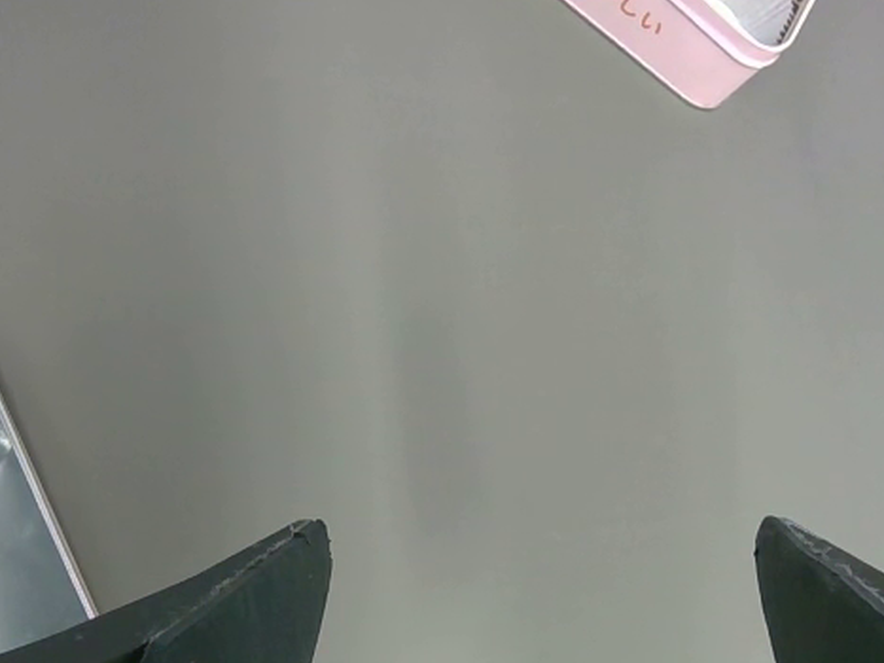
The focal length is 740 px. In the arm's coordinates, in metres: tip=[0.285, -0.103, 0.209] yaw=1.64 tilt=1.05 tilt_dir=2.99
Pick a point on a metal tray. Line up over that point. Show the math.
Metal tray: at (2, 584)
Going straight down, the gripper lands at: (392, 541)
Offset right in the image ~ -0.144 m
Offset up in the image ~ -0.016 m
Image right, in the arm's axes = (cos(yaw), sin(yaw)) = (cos(1.64), sin(1.64)) = (-0.069, 0.998)
Image up, in the arm's axes = (-sin(yaw), cos(yaw)) = (-0.998, -0.069)
Move = offset right * image right + offset up * image up = -0.144 * (-0.069, 0.998) + (-0.016) * (-0.998, -0.069) = (0.026, -0.143) m
New position = tip + move = (0.285, -0.103) + (0.026, -0.143) = (0.311, -0.246) m
Length of the move = sqrt(0.026**2 + (-0.143)**2) = 0.145 m
Lined up before moving (within 0.02 m)? 0.145 >= 0.02, so no
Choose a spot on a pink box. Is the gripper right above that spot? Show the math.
Pink box: at (667, 25)
Going straight down, the gripper lands at: (392, 541)
Offset right in the image ~ 0.123 m
Offset up in the image ~ 0.251 m
Image right, in the arm's axes = (cos(yaw), sin(yaw)) = (cos(1.64), sin(1.64)) = (-0.069, 0.998)
Image up, in the arm's axes = (-sin(yaw), cos(yaw)) = (-0.998, -0.069)
Move = offset right * image right + offset up * image up = 0.123 * (-0.069, 0.998) + 0.251 * (-0.998, -0.069) = (-0.259, 0.105) m
New position = tip + move = (0.285, -0.103) + (-0.259, 0.105) = (0.026, 0.002) m
Length of the move = sqrt((-0.259)**2 + 0.105**2) = 0.279 m
Lined up (within 0.02 m)? 0.279 >= 0.02, so no
